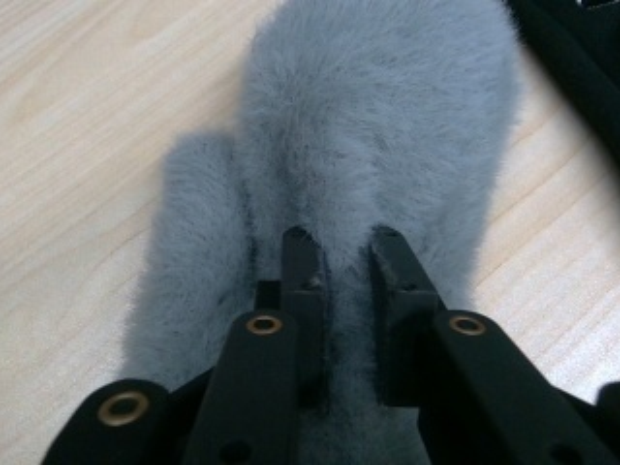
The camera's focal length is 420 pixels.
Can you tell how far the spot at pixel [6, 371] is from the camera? 11.8 cm.
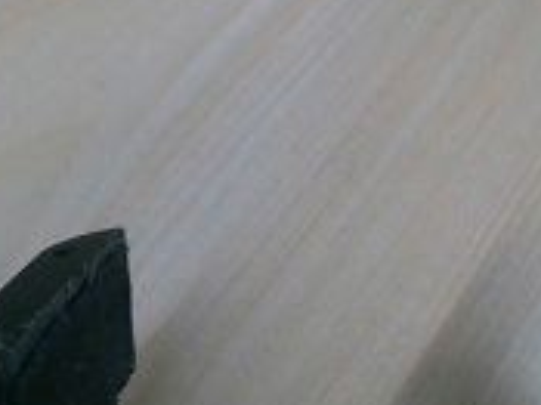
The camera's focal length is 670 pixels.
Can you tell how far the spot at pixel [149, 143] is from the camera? 13.3 cm.
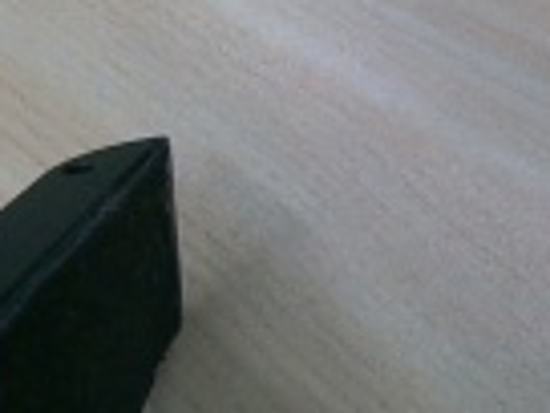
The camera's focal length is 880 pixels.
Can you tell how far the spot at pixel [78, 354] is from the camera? 7.3 cm.
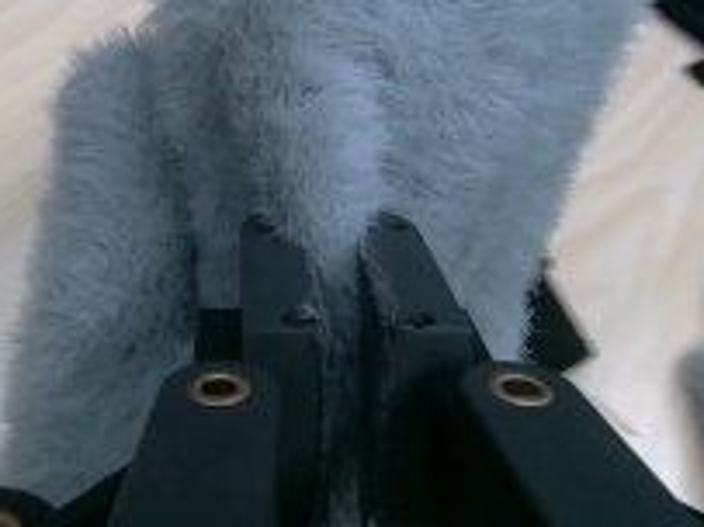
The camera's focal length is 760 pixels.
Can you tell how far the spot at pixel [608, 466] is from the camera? 6.5 cm.
